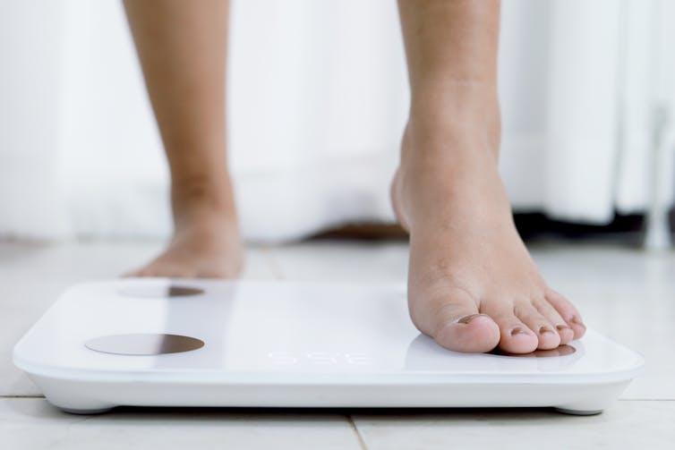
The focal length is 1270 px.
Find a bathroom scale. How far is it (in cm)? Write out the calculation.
Location: (286, 350)
Opposite edges: (27, 336), (636, 372)
Apparent span = √((636 - 27)² + (372 - 336)²) = 610 px
Real span ≈ 29.0 cm
Distance from the camera = focal length · real span / apparent span = 1270 · 29.0 / 610 = 60.4 cm
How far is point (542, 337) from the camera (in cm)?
63.8
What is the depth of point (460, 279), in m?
0.674
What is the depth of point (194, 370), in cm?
57.3
